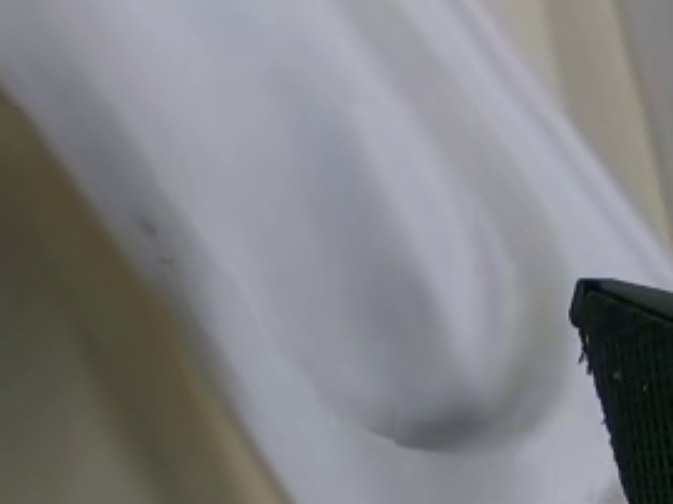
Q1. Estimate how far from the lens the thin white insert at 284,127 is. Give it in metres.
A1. 0.154

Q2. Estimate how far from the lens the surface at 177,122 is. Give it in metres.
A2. 0.142

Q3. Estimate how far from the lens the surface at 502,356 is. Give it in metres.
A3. 0.162

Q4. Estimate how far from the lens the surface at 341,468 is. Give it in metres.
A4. 0.136

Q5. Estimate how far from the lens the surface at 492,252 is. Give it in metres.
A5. 0.170

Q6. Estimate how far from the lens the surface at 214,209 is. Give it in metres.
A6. 0.140

